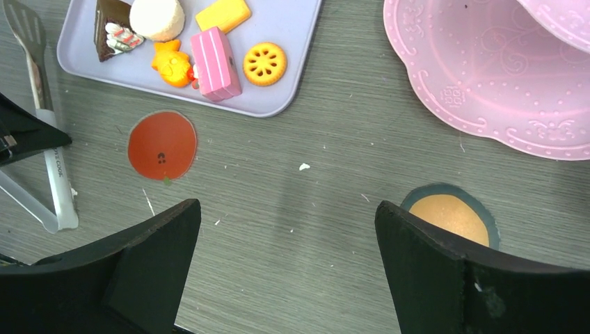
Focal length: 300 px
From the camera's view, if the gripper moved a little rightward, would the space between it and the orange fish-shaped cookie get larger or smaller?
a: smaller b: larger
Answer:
b
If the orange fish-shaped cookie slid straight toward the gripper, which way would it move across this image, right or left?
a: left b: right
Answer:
b
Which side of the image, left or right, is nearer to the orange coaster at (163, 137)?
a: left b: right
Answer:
a
